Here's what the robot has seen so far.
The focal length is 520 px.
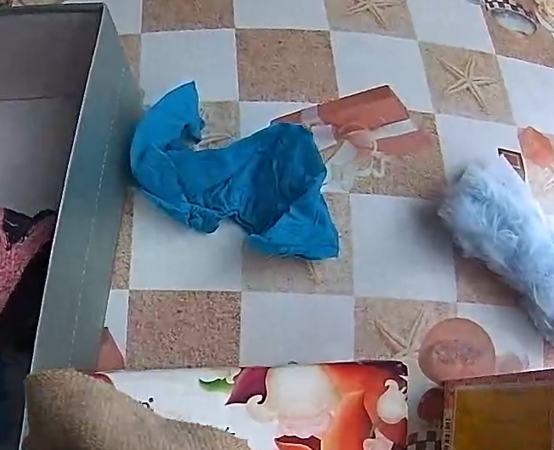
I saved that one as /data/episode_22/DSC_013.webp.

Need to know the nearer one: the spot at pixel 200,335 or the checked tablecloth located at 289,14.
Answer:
the spot at pixel 200,335
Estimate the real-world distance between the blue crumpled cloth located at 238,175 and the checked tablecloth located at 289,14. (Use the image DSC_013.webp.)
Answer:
0.145 m
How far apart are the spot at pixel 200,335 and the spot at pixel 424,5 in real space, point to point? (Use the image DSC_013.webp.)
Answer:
0.304 m
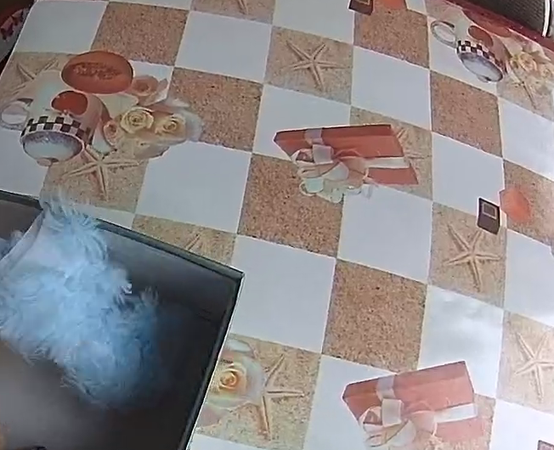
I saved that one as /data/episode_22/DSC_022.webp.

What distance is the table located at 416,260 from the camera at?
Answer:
0.351 m
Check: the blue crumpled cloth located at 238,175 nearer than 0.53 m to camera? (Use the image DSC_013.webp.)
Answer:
yes
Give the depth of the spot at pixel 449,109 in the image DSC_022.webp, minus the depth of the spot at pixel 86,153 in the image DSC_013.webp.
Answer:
0.175 m
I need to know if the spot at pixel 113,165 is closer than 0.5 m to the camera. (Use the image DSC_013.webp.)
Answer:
yes
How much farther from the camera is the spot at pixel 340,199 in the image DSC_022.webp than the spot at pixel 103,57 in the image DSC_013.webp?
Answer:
0.111 m
